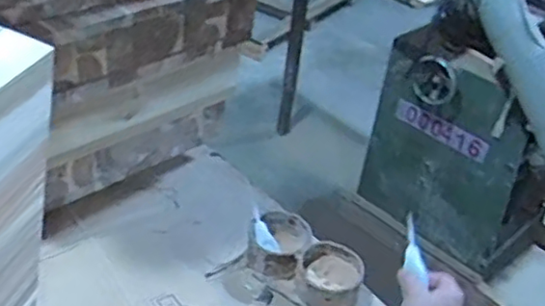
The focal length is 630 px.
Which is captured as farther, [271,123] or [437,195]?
[271,123]

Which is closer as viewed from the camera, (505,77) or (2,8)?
(2,8)

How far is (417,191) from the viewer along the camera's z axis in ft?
6.434

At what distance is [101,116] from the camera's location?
81.8 centimetres

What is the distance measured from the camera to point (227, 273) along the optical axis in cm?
82.6

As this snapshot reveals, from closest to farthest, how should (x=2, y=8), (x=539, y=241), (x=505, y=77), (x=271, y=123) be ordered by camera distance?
(x=2, y=8) < (x=505, y=77) < (x=539, y=241) < (x=271, y=123)

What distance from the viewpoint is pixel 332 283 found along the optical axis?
0.805 m

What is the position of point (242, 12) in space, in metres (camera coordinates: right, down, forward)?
(-0.043, -0.202, 0.909)

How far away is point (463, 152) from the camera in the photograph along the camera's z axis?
1792 millimetres

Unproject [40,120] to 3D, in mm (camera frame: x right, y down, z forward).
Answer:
(-172, -24, 465)

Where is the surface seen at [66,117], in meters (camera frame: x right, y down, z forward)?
(-0.256, -0.044, 0.775)

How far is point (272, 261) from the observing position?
2.628ft

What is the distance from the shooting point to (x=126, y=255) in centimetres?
83.2

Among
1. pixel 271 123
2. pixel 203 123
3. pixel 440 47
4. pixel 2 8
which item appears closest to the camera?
pixel 2 8

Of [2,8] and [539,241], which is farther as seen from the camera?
[539,241]

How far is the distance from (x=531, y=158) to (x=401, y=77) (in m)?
0.426

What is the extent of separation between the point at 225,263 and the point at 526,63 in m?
0.988

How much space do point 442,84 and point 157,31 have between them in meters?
1.087

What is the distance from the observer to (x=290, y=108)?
8.437ft

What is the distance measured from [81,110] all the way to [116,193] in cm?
19.0

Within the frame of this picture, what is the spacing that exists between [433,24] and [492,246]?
68.5cm

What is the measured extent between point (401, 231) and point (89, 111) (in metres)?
1.489

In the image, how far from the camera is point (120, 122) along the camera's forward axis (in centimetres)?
85.1
